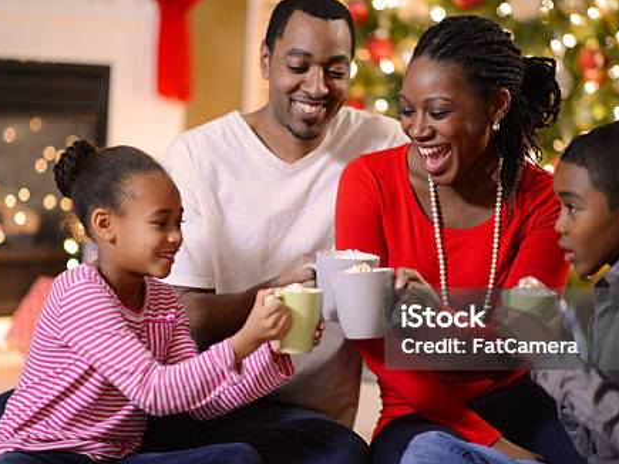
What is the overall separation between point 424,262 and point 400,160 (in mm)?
213

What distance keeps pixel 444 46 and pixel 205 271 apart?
72 centimetres

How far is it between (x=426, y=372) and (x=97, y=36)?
101 inches

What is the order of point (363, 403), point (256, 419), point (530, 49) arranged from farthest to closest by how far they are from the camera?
1. point (530, 49)
2. point (363, 403)
3. point (256, 419)

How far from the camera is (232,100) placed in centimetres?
483

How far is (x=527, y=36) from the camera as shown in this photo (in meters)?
4.40

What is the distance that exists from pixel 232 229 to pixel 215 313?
0.72ft

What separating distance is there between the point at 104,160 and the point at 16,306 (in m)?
2.41

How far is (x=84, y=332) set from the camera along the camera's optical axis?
202 centimetres

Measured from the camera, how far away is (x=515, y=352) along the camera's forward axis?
213 cm

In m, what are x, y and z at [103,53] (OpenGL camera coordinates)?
(-0.75, 0.65, -4.35)

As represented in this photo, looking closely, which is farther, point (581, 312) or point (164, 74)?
point (164, 74)

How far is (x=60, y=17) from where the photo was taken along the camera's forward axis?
4220 millimetres

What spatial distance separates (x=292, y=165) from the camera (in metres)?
2.58

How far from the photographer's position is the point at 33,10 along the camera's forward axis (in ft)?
13.6

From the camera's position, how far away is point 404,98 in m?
2.17

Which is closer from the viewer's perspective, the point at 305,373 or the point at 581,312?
the point at 581,312

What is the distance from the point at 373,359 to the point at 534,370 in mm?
425

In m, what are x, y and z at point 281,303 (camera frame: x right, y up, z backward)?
(-0.05, -0.11, -1.92)

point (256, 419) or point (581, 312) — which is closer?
point (581, 312)

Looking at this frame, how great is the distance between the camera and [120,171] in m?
2.10

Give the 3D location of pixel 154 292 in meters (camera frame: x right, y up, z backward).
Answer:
(-0.29, -0.11, -2.21)

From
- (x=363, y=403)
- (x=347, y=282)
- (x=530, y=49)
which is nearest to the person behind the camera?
(x=347, y=282)
